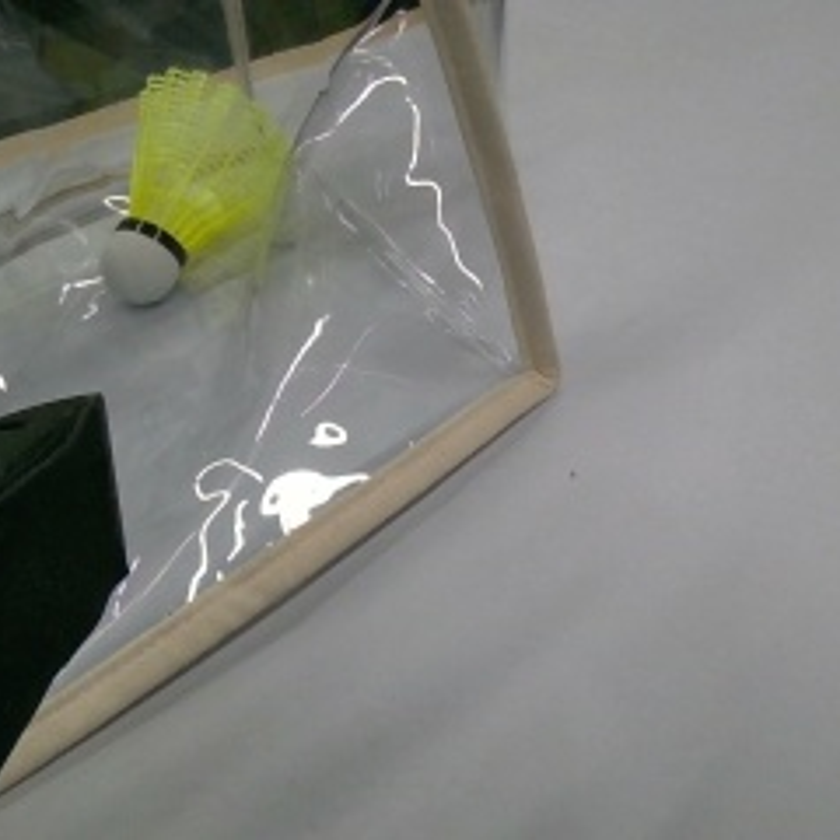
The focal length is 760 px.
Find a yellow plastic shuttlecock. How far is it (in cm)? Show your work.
Position in the image: (211, 145)
Edge pixels: (180, 274), (226, 80)
Span in the image = √((226 - 180)² + (274 - 80)²) = 199 px
Actual span ≈ 7.7 cm
Distance = focal length × actual span / span in the image = 760 × 7.7 / 199 = 29.4 cm
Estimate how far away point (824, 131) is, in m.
0.338
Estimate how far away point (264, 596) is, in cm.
17.6
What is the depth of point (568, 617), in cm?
16.9
